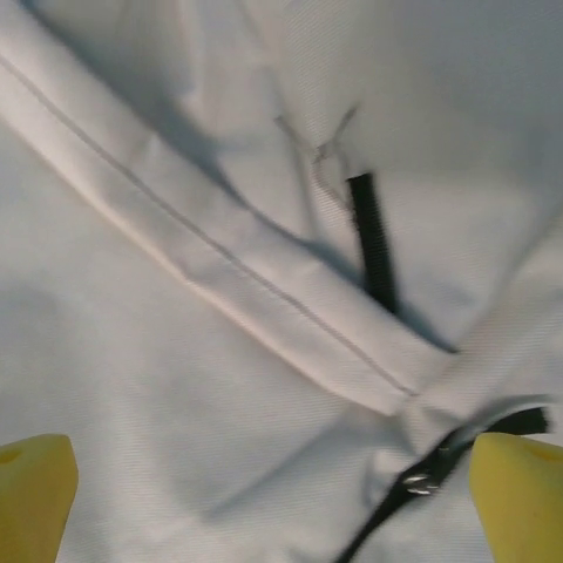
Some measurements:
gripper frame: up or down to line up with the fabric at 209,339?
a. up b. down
b
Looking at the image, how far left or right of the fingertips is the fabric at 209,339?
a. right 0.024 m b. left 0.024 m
b
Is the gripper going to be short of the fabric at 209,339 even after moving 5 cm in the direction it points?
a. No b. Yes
b
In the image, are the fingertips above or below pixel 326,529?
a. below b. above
b
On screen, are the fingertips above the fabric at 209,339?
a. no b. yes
a
